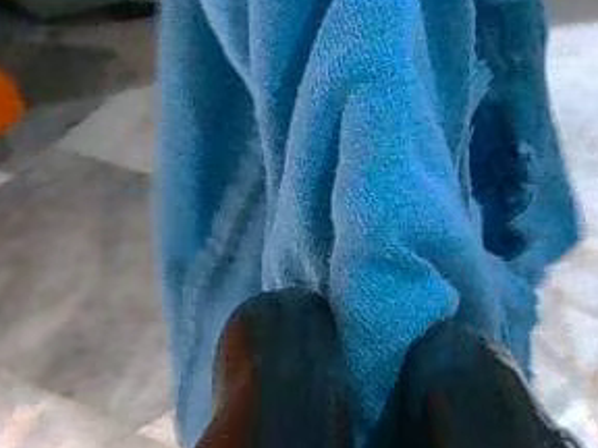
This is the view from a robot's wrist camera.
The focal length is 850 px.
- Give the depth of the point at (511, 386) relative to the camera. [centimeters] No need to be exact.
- About 7 centimeters from the camera.
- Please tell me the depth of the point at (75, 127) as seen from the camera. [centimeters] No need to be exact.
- 112 centimeters.
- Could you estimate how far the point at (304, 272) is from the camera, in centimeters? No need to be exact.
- It's 10 centimeters away.
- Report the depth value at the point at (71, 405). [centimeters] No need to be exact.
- The point at (71, 405) sits about 92 centimeters away.
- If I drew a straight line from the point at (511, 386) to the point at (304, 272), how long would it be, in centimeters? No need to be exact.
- Best guess: 3 centimeters.
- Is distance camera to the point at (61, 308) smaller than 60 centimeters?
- No
